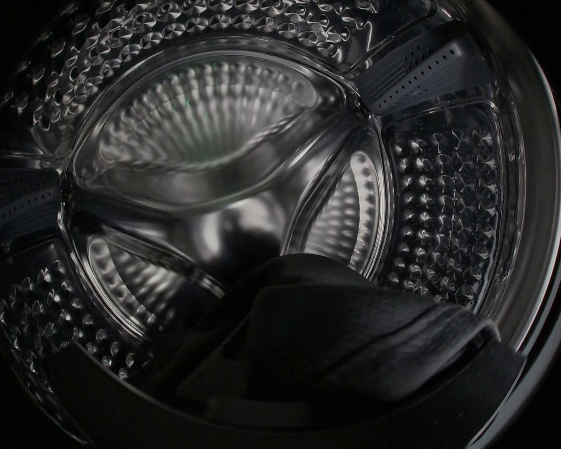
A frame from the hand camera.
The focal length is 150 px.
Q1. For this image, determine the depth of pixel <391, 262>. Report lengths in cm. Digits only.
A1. 23.2

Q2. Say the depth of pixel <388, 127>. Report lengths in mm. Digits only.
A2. 177

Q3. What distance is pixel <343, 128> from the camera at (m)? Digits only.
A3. 0.182

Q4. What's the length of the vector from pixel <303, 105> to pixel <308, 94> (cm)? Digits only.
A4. 2.4

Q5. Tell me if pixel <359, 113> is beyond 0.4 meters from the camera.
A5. no

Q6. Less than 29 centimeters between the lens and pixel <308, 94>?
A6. yes

